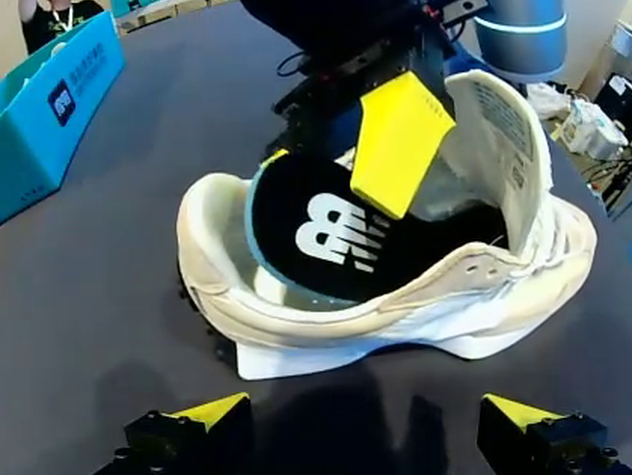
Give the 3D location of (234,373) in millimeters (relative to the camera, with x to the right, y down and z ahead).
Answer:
(-56, 87, 192)

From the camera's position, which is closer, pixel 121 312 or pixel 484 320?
pixel 484 320

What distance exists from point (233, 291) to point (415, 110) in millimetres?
92

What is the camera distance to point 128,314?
0.217 meters

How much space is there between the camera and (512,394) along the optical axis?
0.171 meters

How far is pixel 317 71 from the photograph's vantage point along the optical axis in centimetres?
15.8

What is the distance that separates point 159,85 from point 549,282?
1.777 feet

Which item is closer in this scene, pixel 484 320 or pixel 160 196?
pixel 484 320

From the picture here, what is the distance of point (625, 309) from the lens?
0.641ft

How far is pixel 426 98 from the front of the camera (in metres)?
0.099

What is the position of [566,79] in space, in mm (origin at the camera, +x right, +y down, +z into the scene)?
(1925, -1406, 1767)

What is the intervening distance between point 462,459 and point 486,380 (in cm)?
5.8

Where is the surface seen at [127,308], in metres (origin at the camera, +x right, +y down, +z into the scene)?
(-0.154, 0.050, 0.220)

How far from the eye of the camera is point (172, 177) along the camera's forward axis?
0.294 meters

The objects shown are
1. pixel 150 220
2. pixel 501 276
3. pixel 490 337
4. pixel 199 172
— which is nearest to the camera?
pixel 501 276

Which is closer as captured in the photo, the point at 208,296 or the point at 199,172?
the point at 208,296

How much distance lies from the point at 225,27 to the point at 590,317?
75.3 centimetres

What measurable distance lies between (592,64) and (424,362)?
2934mm

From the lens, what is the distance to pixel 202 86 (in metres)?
0.393

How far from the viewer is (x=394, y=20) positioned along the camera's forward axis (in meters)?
0.118

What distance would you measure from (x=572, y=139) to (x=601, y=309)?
1.976 metres

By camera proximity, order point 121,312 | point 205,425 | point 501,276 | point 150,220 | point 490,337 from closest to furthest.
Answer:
point 205,425, point 501,276, point 490,337, point 121,312, point 150,220

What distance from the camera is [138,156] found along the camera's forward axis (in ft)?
1.046
